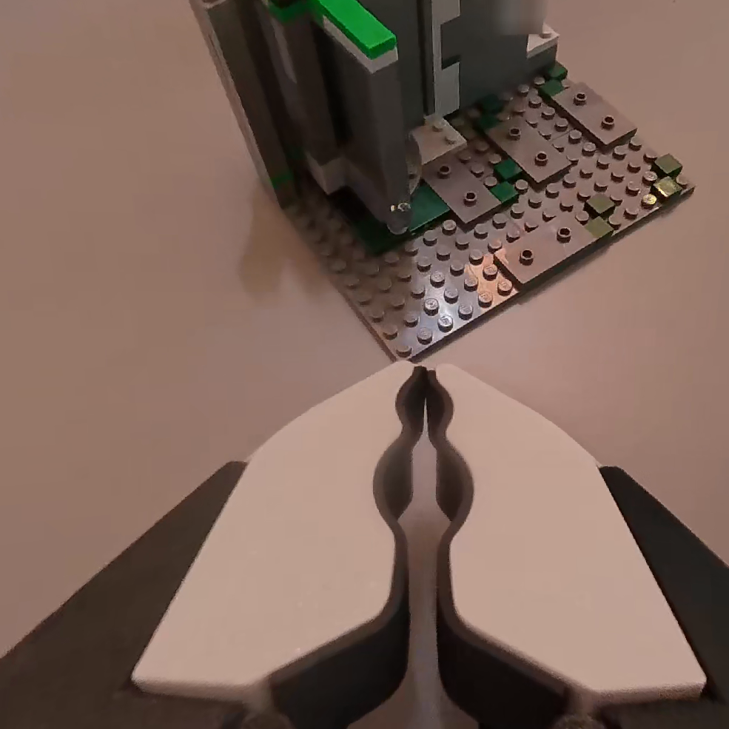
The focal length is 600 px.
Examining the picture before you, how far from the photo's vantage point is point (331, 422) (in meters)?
0.105

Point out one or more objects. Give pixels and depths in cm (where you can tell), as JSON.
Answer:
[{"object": "grey lego build", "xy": [397, 71]}, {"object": "dark studded baseplate", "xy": [459, 294], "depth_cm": 19.8}]

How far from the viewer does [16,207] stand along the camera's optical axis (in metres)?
0.251

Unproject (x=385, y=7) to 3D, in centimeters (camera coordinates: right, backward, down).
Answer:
(0.8, -19.4, -10.8)

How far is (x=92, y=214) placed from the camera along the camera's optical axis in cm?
24.4

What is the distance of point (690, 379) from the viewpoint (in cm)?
17.6

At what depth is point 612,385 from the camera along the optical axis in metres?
0.179

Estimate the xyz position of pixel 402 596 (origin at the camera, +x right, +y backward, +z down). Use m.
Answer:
(0.005, -0.073, 0.030)

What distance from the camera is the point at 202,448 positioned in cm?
18.8

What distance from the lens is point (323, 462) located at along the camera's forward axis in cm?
9.6

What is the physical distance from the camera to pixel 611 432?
171 millimetres
